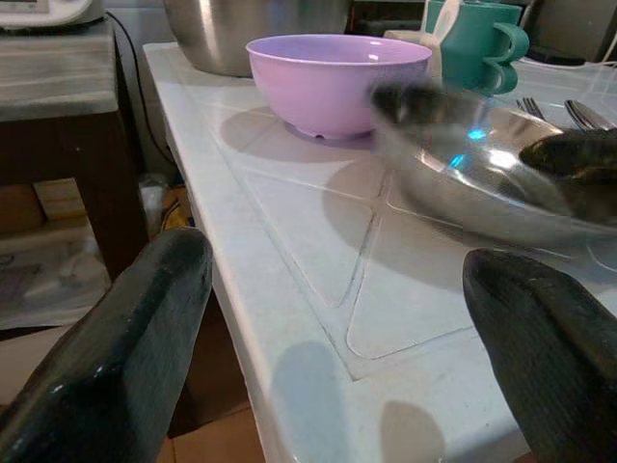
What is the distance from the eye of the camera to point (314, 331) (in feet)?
0.49

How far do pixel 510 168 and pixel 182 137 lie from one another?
24.4 cm

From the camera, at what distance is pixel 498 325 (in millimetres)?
82

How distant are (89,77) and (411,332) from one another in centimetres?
46.3

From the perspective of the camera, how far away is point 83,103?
38.7cm

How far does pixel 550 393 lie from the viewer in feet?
0.22

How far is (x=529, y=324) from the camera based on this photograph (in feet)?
0.24

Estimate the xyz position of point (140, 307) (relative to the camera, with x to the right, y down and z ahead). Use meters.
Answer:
(-0.028, 0.013, 0.063)

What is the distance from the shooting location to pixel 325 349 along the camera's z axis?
0.14 meters

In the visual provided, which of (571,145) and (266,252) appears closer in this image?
(266,252)

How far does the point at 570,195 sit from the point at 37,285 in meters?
0.91

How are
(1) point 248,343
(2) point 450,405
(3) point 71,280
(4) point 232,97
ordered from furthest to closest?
(3) point 71,280 > (4) point 232,97 > (1) point 248,343 > (2) point 450,405

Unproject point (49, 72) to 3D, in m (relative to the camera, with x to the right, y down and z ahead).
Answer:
(-0.307, -0.182, 0.454)

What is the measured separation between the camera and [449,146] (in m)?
0.27

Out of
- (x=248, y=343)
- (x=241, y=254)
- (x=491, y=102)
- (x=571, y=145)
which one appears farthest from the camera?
(x=491, y=102)

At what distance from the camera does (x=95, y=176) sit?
44.2 cm

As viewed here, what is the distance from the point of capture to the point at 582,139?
220 millimetres

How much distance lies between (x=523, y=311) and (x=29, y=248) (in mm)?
1033

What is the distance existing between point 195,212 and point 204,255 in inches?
6.37

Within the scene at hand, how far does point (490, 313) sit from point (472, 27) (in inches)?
12.00

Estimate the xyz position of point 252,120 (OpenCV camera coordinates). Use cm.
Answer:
(-5.5, -9.8, 35.2)

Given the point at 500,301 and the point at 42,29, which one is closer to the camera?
the point at 500,301
